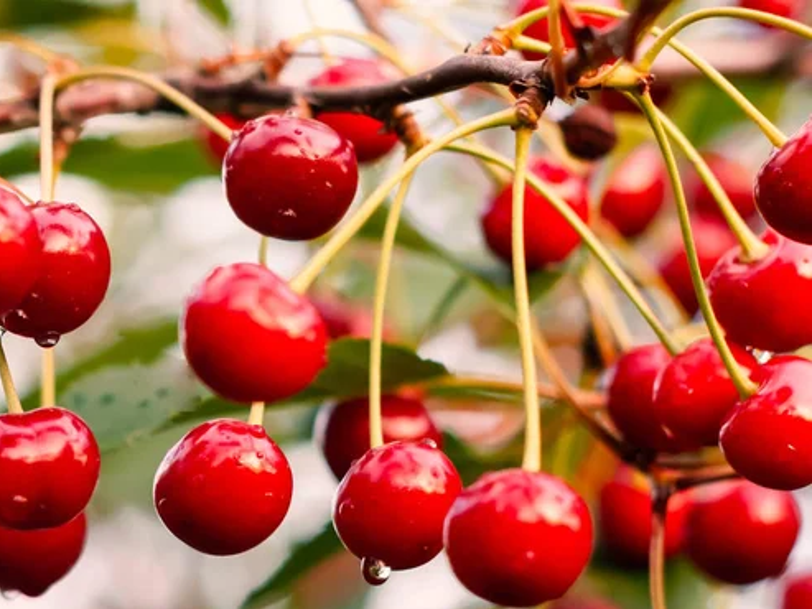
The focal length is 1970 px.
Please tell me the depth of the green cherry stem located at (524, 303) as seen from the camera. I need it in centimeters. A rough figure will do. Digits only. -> 27
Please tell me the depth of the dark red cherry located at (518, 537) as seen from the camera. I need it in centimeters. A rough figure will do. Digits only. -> 26
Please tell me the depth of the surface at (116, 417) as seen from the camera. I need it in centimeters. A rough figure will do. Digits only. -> 34
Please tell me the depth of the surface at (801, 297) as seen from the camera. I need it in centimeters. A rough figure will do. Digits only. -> 29
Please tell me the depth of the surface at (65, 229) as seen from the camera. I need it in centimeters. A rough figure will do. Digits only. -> 27
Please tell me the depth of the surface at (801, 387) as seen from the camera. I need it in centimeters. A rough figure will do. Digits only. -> 27
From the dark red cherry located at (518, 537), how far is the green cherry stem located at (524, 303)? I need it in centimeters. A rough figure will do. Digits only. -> 4
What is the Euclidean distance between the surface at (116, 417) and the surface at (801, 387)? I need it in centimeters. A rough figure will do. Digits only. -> 12
